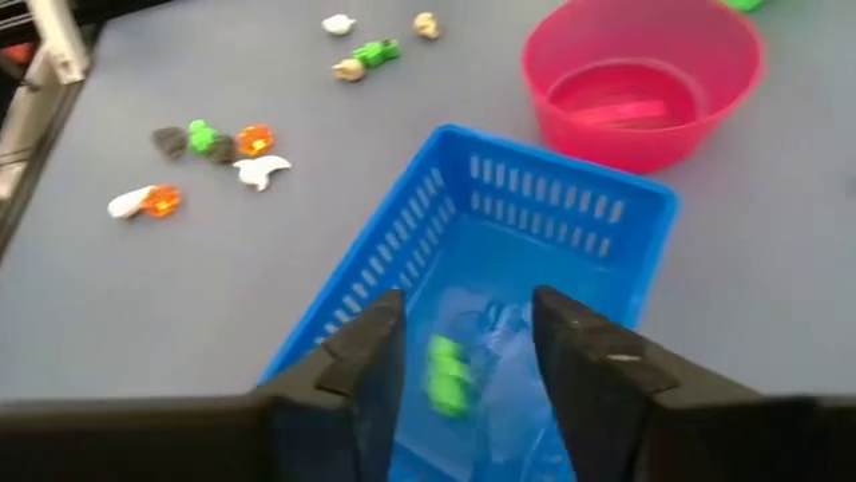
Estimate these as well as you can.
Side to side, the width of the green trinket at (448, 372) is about 21 mm.
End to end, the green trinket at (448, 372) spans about 36 mm.
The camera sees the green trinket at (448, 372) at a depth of 197 mm.
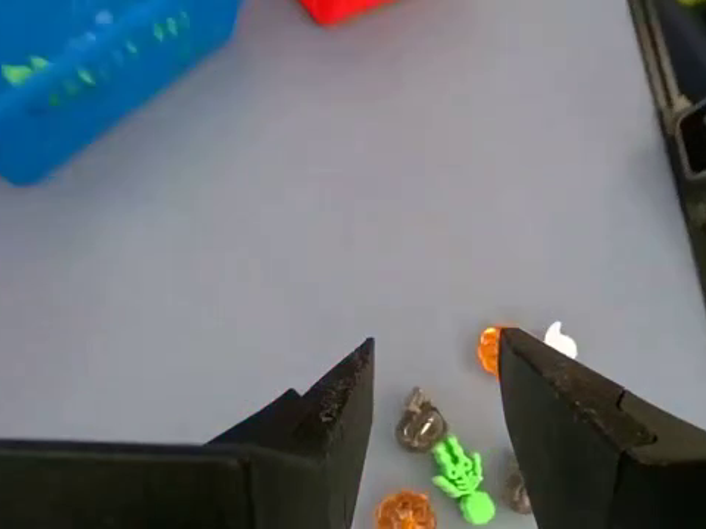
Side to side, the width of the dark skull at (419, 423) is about 20 mm.
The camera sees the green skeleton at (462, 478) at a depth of 189 mm.
